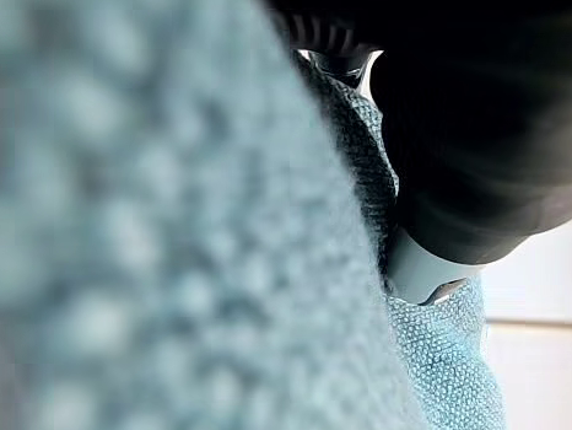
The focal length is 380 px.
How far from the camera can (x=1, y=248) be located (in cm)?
4.5

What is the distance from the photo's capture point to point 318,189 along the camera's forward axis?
81 millimetres

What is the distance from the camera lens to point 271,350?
0.059m

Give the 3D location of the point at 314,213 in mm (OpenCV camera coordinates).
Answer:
(6, 0, 78)

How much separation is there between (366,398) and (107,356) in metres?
0.049

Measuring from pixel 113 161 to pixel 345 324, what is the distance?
0.167ft

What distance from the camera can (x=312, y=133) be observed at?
0.270ft

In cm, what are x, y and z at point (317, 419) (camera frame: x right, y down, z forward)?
(0.5, 3.4, 6.1)

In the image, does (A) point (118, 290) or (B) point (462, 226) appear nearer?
(A) point (118, 290)

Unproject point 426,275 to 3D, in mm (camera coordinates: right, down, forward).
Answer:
(35, 15, 93)

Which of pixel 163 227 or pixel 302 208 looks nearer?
pixel 163 227

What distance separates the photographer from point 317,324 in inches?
2.70

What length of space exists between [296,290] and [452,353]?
0.065 metres

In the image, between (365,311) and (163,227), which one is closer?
(163,227)

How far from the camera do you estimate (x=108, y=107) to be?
0.051 metres

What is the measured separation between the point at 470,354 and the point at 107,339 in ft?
0.333

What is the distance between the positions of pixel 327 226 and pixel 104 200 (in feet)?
0.141

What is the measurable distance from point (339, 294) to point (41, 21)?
0.062m

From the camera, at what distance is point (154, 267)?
0.170 ft

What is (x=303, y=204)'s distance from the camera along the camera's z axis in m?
0.076

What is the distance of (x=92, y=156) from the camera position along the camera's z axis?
0.050m
